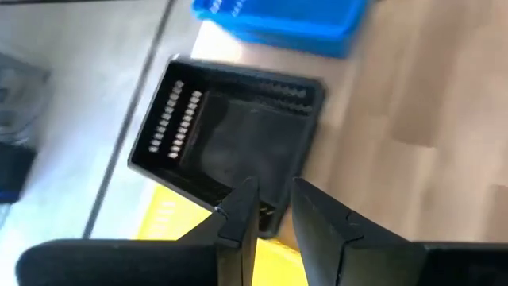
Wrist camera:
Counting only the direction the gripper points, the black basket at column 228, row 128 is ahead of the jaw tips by 0.205 m.
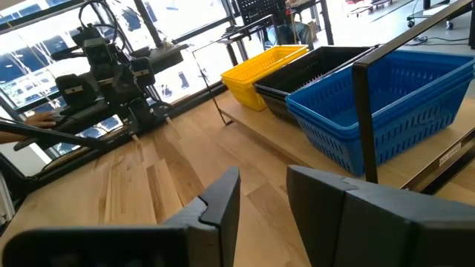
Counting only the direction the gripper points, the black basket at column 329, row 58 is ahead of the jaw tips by 0.353 m.
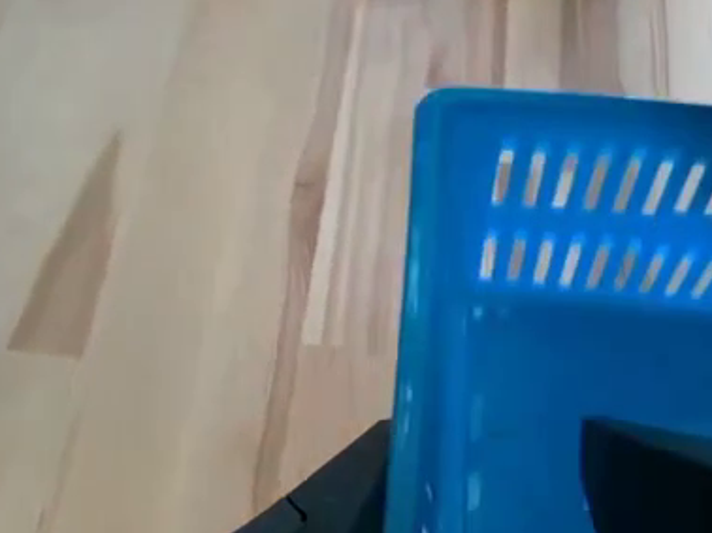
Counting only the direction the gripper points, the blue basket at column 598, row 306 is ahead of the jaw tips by 0.075 m.
